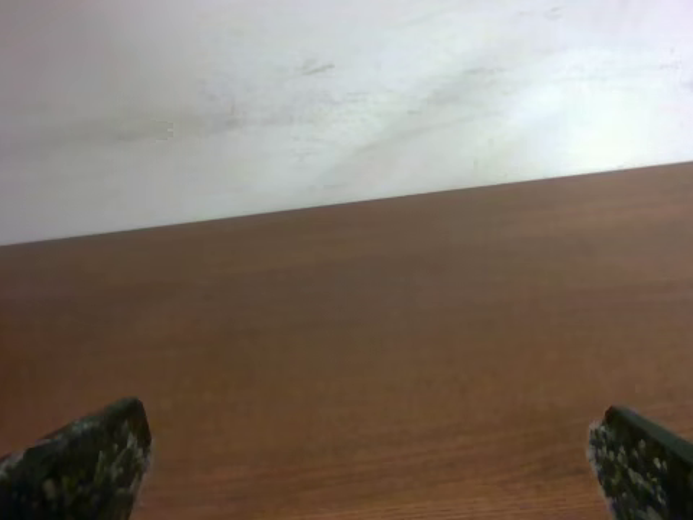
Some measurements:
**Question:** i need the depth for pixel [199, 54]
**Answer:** 55 cm

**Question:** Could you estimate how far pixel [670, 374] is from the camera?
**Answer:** 30 cm

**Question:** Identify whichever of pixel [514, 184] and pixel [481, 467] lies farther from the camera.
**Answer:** pixel [514, 184]

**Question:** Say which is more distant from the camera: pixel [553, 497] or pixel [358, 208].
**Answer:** pixel [358, 208]

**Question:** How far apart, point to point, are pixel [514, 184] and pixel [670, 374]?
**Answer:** 35 cm

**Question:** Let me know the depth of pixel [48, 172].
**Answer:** 63 cm

